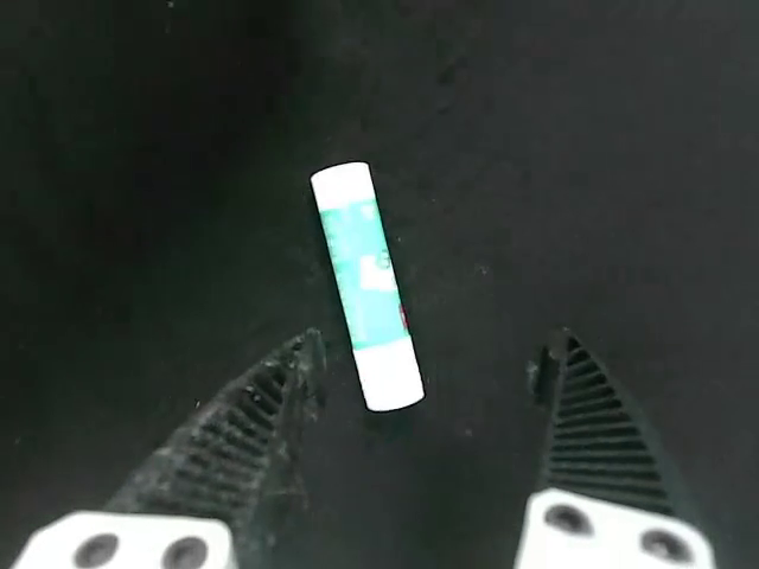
the white-and-teal glue stick camera range: 0.185 m
the white-and-teal glue stick long side: 0.087 m
the white-and-teal glue stick breadth: 0.021 m
